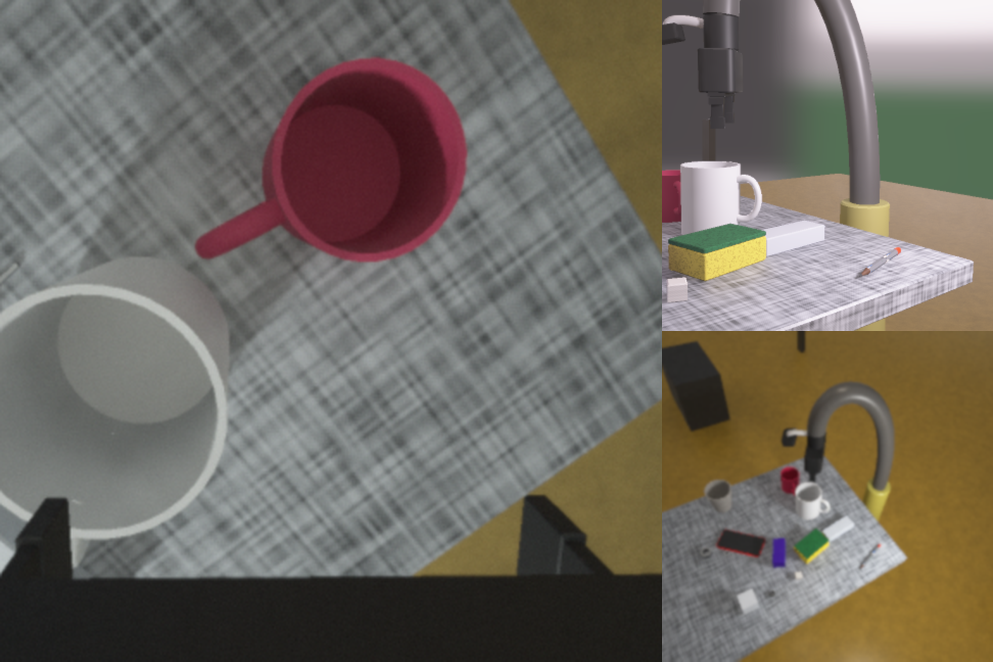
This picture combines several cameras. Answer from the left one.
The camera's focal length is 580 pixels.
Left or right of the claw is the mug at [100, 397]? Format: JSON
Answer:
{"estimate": "left"}
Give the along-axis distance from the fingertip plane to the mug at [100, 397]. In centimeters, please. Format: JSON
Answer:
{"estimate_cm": 15.1}
